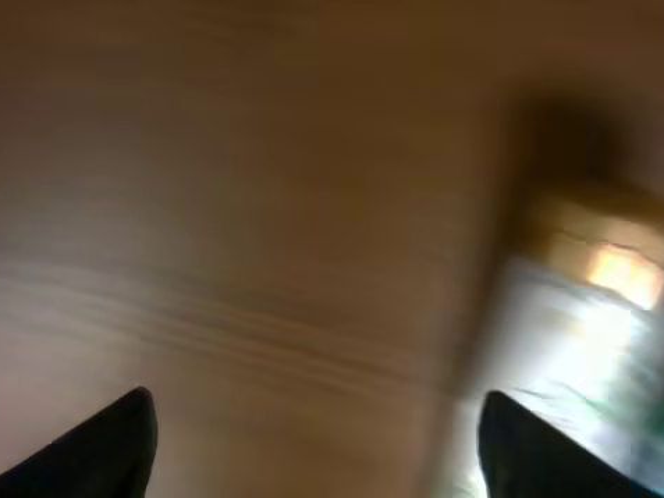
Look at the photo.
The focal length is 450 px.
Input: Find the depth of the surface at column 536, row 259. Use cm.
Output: around 19.3 cm
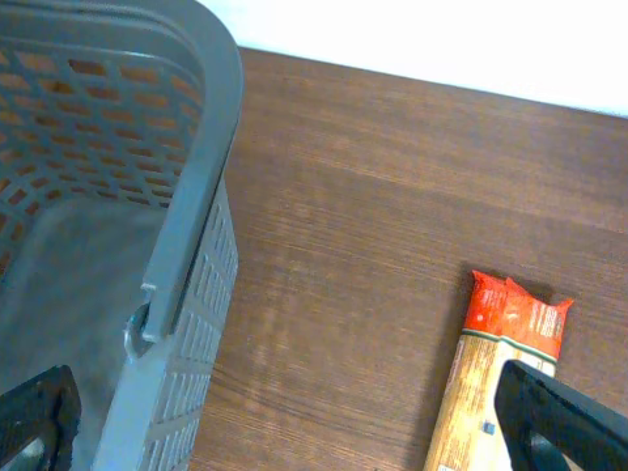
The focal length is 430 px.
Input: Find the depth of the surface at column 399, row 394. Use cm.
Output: around 41.4 cm
